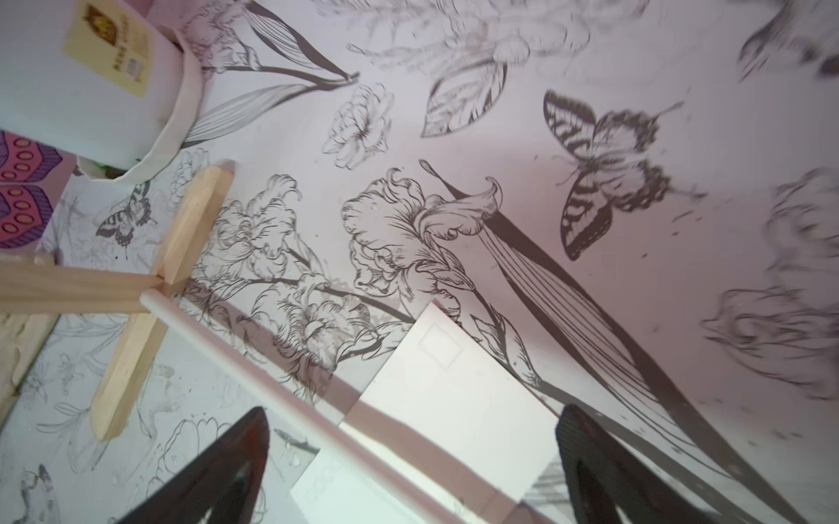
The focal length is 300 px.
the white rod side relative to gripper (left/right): Left
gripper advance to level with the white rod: 8 centimeters
